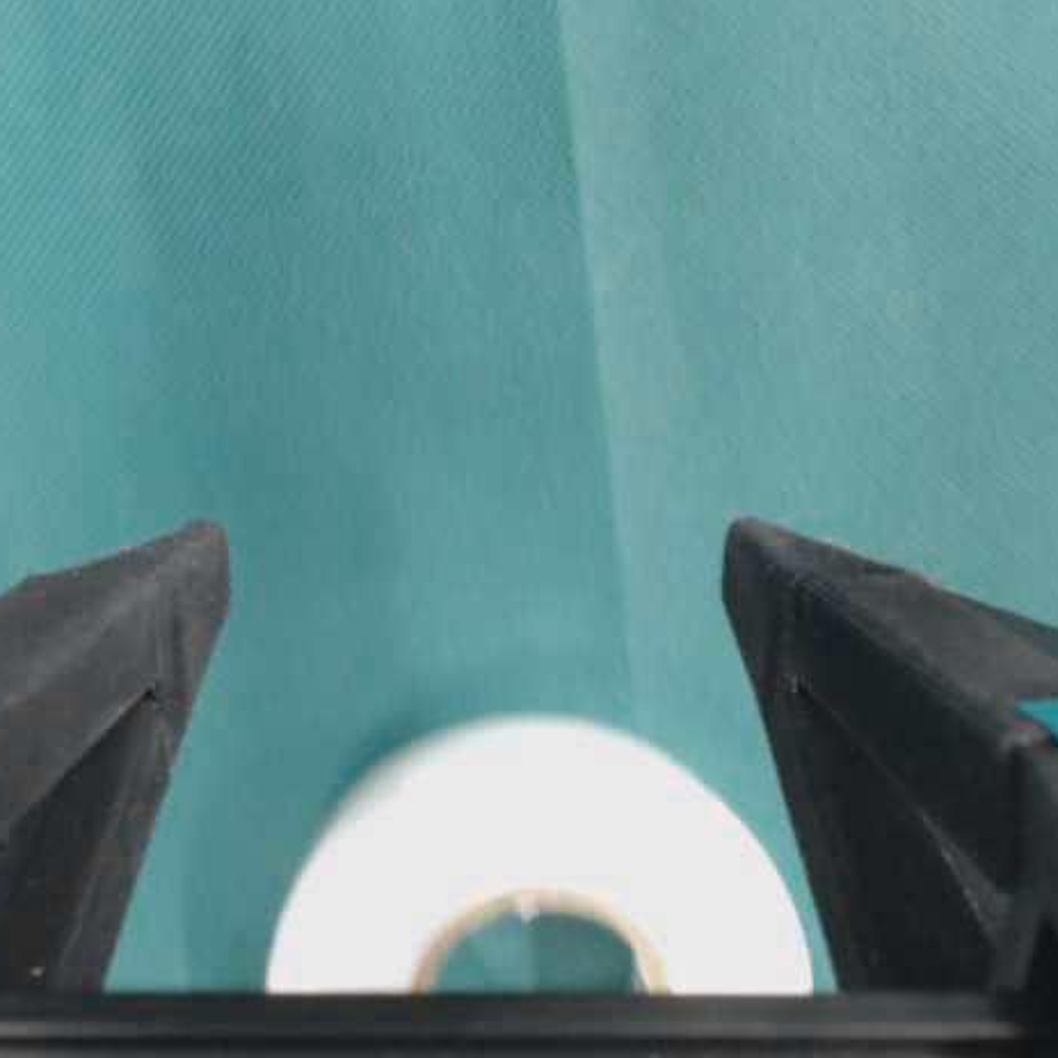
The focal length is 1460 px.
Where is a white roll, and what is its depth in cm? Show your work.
Position in the image: (538, 874)
Opposite edges: (314, 854), (767, 856)
Size in pixels = sqrt((767 - 314)^2 + (856 - 854)^2) = 453 px
Physical size: about 6.2 cm
Distance = focal length * physical size / size in pixels = 1460 * 6.2 / 453 = 20.0 cm
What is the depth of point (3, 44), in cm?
21.0
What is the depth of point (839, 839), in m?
0.133
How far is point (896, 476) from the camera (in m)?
0.216
